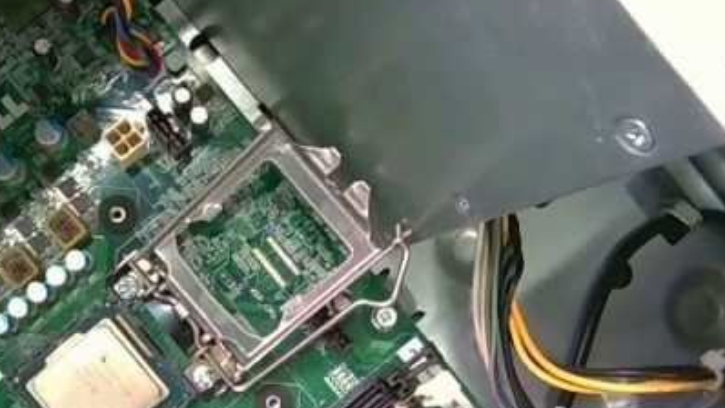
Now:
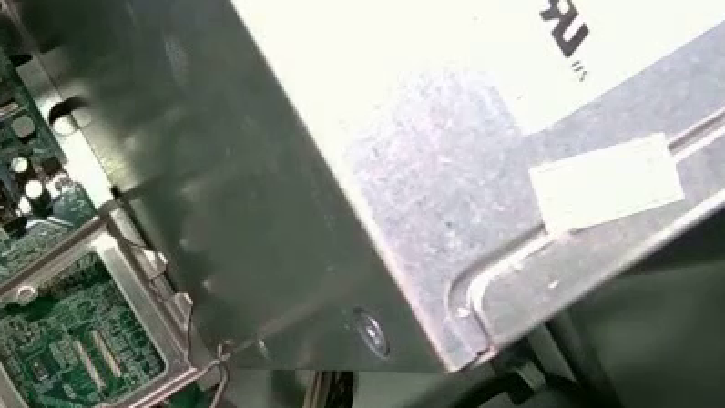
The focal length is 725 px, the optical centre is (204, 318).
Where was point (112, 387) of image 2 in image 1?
[294, 284]
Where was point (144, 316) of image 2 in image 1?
[325, 210]
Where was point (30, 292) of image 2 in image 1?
[214, 208]
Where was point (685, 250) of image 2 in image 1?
out of view
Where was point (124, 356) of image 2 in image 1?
[300, 255]
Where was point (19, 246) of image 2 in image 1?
[189, 172]
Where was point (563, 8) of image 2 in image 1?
out of view
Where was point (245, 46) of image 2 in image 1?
out of view
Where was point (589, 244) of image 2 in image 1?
out of view
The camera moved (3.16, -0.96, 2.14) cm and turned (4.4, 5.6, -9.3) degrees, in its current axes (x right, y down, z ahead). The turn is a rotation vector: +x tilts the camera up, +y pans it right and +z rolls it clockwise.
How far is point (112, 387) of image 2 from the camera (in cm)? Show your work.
Same point in image 1: (294, 284)
Lens distortion: small
Without the rotation = (294, 284) rotated by (-4.4, -5.6, 9.3) degrees = (223, 349)
Disparity in x = 223 − 112 = 111 px
Pixels from centre = 223 − 204 = 19 px
Depth = (focal length × move right − pixels from centre × move ahead) ÷ disparity = (725 × 3.16 − 19 × 2.14) ÷ 111 = (2291 − 40.66) ÷ 111 = 2250.34 ÷ 111 = 20.3 cm
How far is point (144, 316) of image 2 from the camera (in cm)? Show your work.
Same point in image 1: (325, 210)
Lens distortion: small
Without the rotation = (325, 210) rotated by (-4.4, -5.6, 9.3) degrees = (264, 282)
Disparity in x = 264 − 144 = 120 px
Pixels from centre = 264 − 204 = 60 px
Depth = (focal length × move right − pixels from centre × move ahead) ÷ disparity = (725 × 3.16 − 60 × 2.14) ÷ 120 = (2291 − 128.4) ÷ 120 = 2162.6 ÷ 120 = 18.0 cm
